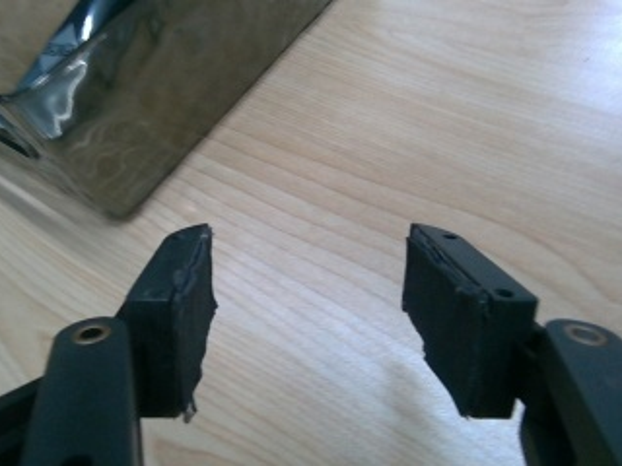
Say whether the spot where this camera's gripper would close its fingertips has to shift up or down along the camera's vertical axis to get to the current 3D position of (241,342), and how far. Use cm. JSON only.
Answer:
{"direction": "down", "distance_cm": 3.5}

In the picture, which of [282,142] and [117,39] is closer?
[117,39]

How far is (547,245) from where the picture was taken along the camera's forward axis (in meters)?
0.162

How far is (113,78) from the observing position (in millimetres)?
159

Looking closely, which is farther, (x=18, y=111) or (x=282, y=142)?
(x=282, y=142)

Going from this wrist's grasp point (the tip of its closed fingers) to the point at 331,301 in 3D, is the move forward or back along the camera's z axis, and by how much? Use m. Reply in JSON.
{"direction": "forward", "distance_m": 0.048}

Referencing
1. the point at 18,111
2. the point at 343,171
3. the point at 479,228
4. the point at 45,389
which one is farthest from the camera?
the point at 343,171

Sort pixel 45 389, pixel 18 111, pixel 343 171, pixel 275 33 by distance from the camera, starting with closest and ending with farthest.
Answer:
pixel 45 389 < pixel 18 111 < pixel 343 171 < pixel 275 33

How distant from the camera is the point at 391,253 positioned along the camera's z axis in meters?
0.168

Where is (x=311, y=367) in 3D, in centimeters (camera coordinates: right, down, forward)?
(0.0, 4.7, 14.8)

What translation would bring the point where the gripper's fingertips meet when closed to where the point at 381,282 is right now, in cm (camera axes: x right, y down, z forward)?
(2.8, 1.2, 5.0)

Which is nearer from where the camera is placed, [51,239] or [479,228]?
[479,228]

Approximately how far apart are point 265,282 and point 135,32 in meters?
0.111

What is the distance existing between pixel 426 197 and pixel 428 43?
0.103 meters

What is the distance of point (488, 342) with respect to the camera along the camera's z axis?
73mm

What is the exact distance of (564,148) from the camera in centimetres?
18.4

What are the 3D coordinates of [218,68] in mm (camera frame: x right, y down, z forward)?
(-46, -81, 205)

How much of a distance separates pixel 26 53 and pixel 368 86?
21.6 cm

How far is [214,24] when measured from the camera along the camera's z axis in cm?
19.2

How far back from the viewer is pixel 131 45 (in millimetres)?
159

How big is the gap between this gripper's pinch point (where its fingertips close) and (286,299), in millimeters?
55

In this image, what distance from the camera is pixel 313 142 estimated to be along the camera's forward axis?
206 millimetres

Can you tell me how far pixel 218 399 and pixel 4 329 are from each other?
0.347 feet

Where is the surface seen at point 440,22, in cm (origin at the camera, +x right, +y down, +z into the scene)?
(7.2, -11.8, 24.2)

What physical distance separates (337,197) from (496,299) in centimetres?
11.9

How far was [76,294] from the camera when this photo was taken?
0.178 meters
